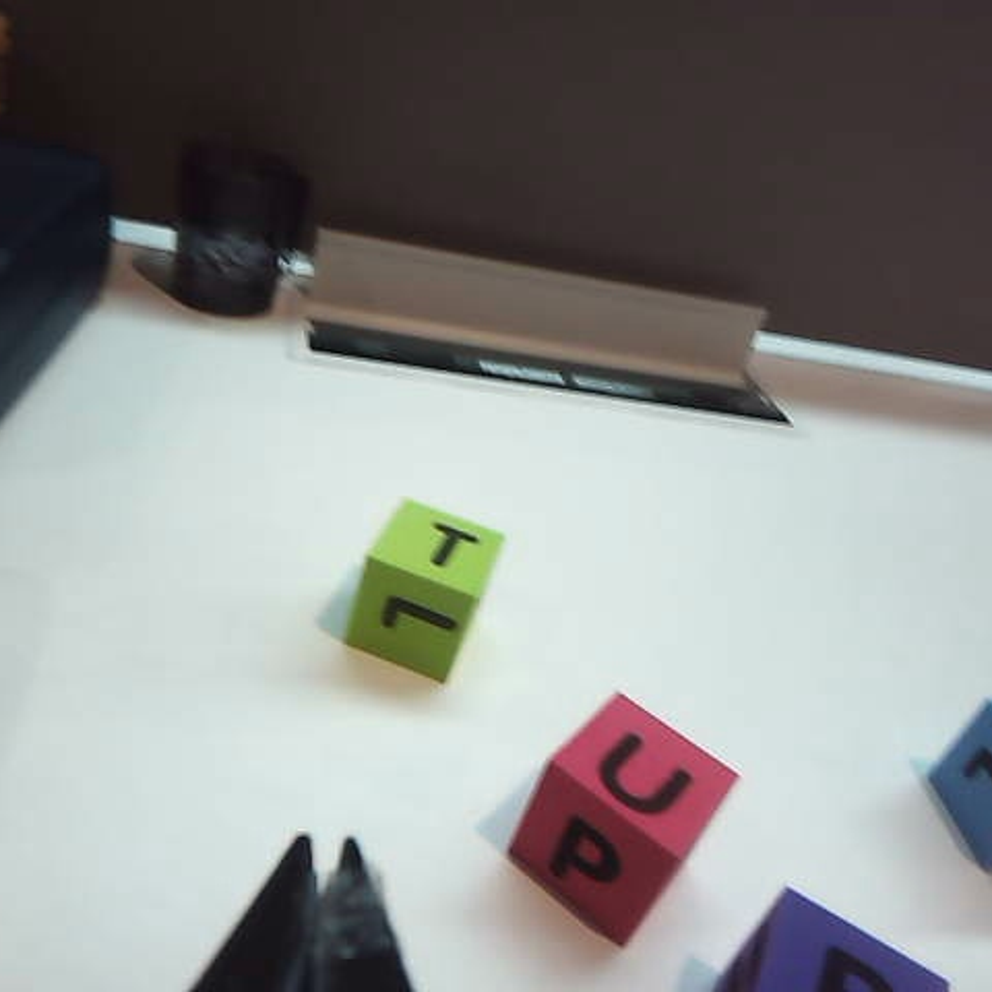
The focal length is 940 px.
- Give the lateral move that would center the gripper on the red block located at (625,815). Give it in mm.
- My estimate is 75 millimetres right.
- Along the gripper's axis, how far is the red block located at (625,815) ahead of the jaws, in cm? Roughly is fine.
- That'd be 15 centimetres.
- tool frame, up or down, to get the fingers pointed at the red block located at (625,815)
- You'd move down.
